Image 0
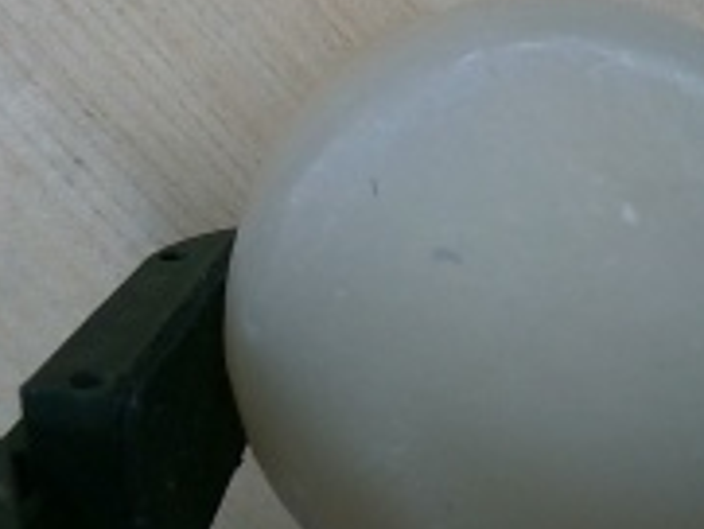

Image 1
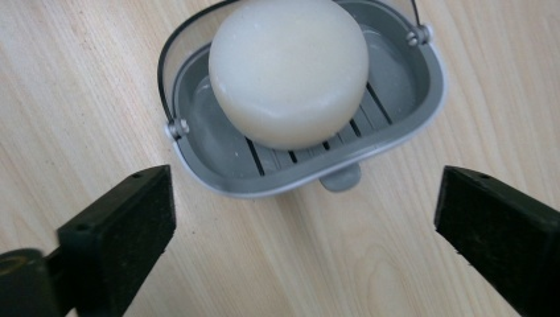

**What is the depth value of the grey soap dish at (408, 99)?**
Its depth is about 16.1 cm.

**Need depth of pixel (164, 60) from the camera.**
Somewhere near 17.0 cm.

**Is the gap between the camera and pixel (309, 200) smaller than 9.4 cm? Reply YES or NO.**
NO.

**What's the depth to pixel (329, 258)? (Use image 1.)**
I'd say 19.6 cm.

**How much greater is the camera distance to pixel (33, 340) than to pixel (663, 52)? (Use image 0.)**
5.1 cm, approximately.

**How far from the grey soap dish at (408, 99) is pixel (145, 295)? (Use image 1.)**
My estimate is 20.3 cm.

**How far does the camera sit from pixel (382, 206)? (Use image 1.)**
Roughly 19.6 cm.

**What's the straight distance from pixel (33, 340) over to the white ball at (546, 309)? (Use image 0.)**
Roughly 7.9 cm.

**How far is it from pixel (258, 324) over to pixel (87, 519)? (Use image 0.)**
Roughly 2.2 cm.

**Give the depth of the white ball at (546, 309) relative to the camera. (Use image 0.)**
The camera is 7.2 cm from the white ball at (546, 309).

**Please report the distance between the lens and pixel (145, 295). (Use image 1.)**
18.6 cm from the camera.

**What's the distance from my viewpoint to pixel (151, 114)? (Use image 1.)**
It's about 17.3 cm away.

